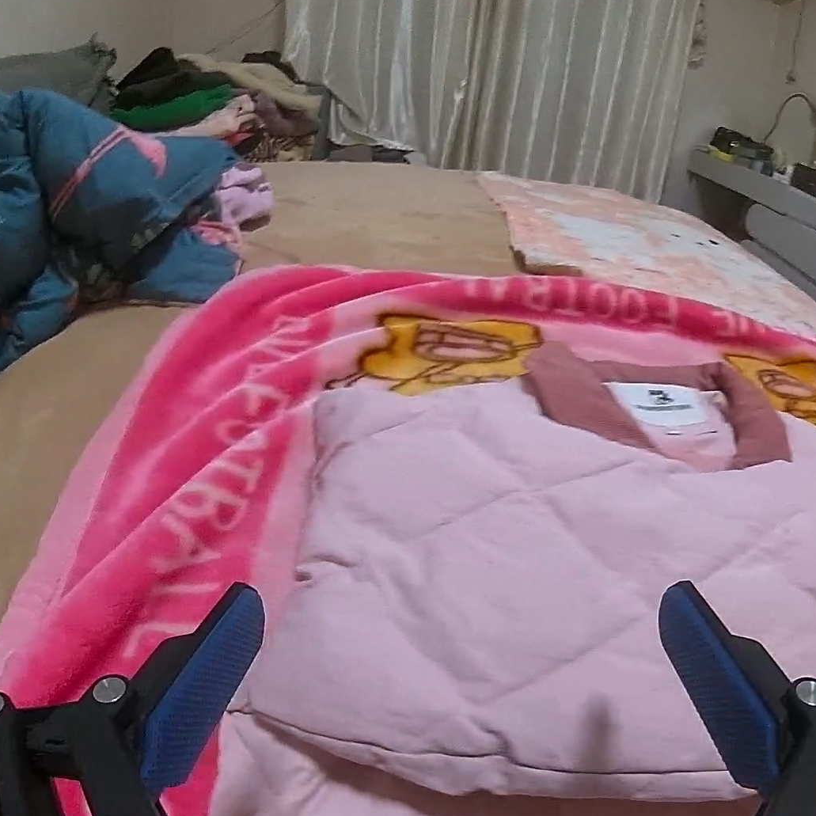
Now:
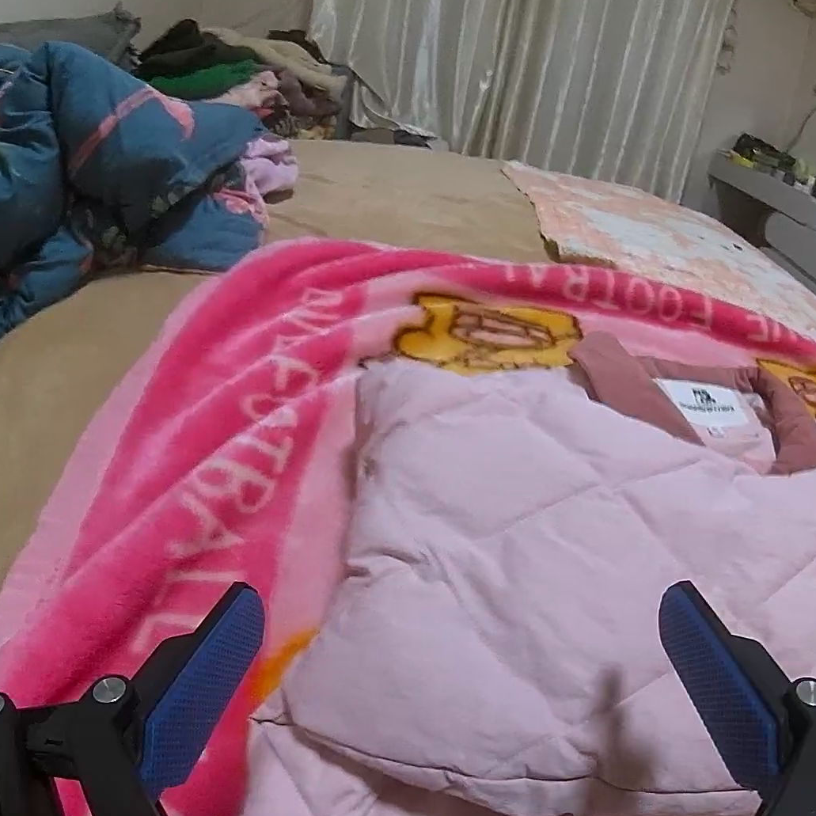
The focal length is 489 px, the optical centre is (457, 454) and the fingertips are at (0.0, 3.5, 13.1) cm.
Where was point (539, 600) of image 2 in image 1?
[451, 595]
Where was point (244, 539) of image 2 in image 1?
[220, 554]
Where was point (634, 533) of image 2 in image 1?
[547, 533]
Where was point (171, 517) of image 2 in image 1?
[154, 537]
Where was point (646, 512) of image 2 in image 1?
[563, 513]
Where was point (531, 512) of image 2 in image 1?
[452, 518]
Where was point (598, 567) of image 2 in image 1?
[510, 564]
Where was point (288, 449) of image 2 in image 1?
[259, 471]
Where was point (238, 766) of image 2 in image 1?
[214, 754]
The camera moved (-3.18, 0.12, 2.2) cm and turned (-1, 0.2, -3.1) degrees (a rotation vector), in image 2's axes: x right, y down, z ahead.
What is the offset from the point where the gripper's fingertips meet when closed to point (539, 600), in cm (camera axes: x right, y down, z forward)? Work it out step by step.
Match in image 1: (451, 595)
Lens distortion: small
Corrected for the turn = (451, 595) rotated by (1, -0.2, 3.1) degrees = (442, 585)
Shift in x = 442 − 539 = -97 px
Pixels from centre = 442 − 457 = -15 px
Depth = (focal length × move right − pixels from centre × move ahead) ÷ shift = (489 × (-3.18) − (-15) × 2.2) ÷ (-97) = (-1555.02 − (-33)) ÷ (-97) = -1522.02 ÷ (-97) = 15.7 cm
Right of the camera ≈ 2.7 cm
Down from the camera ≈ 4.9 cm
From the fingertips = (right, down, depth) − fingertips = (2.7, 4.9, 15.7) − (0.0, 3.5, 13.1) = (2.7, 1.4, 2.6) cm
If I closed now, would that point be between the fingertips? no
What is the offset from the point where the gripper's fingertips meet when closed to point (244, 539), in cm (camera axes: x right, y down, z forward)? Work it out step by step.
Match in image 1: (220, 554)
Lens distortion: too large to triangulate
Depth by eye ≈ 23.7 cm
Right of the camera ≈ -11.2 cm
Down from the camera ≈ 4.4 cm
From the fingertips = (right, down, depth) − fingertips = (-11.2, 4.4, 23.7) − (0.0, 3.5, 13.1) = (-11.2, 0.9, 10.6) cm
If I closed now, would that point be between the fingertips? no
